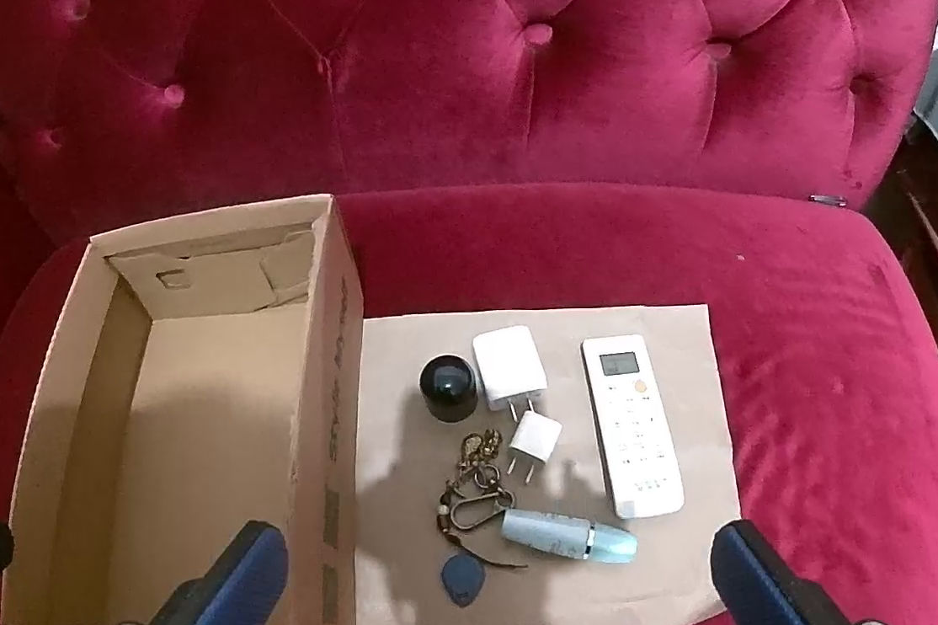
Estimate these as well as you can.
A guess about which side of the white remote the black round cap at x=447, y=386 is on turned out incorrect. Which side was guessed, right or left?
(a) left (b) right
(b)
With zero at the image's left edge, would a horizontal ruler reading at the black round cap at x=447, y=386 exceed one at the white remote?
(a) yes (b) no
(b)
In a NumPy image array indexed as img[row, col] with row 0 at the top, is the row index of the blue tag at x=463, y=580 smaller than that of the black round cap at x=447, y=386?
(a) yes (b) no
(b)
